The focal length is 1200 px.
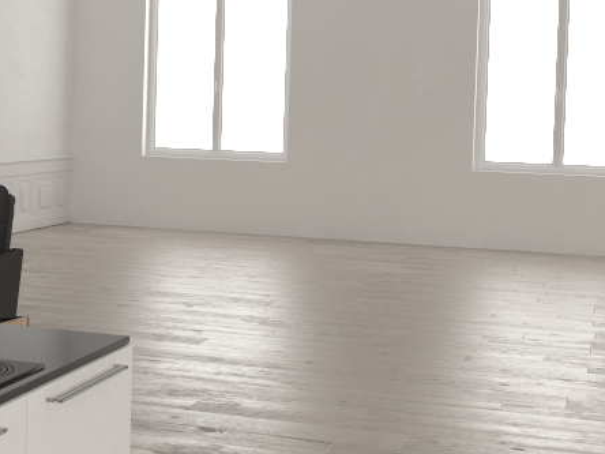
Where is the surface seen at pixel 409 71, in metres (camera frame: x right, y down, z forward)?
(1.16, -1.68, 13.04)

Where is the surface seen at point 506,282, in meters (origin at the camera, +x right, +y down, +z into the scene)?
(1.74, 0.47, 10.51)

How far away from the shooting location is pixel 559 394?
6.48m

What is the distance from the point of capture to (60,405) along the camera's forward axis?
2.67m

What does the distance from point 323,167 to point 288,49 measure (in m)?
1.39

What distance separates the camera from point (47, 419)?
2605 mm

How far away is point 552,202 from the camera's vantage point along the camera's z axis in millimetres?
12803

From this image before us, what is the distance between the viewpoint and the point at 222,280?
1005cm

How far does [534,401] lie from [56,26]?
347 inches

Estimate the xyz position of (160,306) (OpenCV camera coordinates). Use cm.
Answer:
(-103, 57, 869)

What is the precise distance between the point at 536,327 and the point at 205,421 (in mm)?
3453

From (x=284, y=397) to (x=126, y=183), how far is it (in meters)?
8.18

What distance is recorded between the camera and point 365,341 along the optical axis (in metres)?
7.69

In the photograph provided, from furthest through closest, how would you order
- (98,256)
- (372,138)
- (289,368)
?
(372,138) → (98,256) → (289,368)

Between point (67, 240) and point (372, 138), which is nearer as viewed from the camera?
point (67, 240)

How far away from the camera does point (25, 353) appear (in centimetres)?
280

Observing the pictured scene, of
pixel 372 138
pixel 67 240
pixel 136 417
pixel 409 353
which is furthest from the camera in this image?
pixel 372 138

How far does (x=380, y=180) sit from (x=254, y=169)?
1449mm

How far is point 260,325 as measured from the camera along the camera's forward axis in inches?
319

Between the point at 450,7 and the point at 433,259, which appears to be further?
the point at 450,7

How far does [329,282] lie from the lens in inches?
398

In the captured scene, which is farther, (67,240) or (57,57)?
(57,57)

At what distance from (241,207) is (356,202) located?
1322mm
